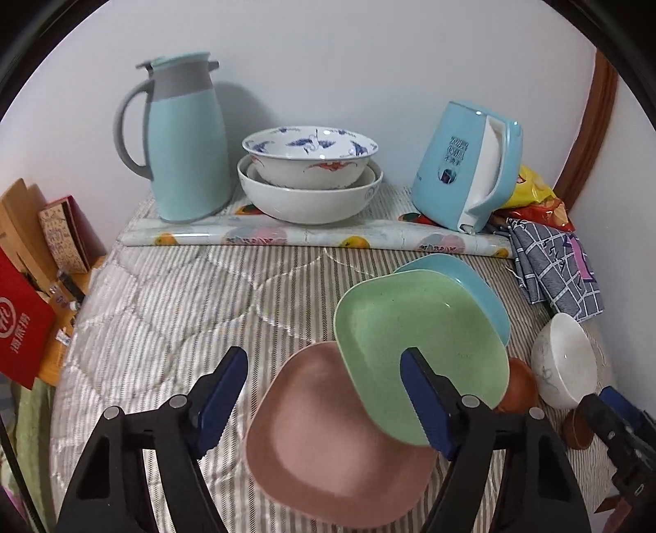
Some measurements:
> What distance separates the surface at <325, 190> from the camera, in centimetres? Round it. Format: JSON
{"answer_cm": 27}
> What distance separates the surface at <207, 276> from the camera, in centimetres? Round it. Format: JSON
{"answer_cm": 27}
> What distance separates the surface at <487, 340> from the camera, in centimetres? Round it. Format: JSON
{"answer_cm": 19}
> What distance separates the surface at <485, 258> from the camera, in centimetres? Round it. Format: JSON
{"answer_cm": 34}
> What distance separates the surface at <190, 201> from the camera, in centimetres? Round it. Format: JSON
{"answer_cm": 30}
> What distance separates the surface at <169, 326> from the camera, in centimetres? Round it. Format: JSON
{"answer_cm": 23}
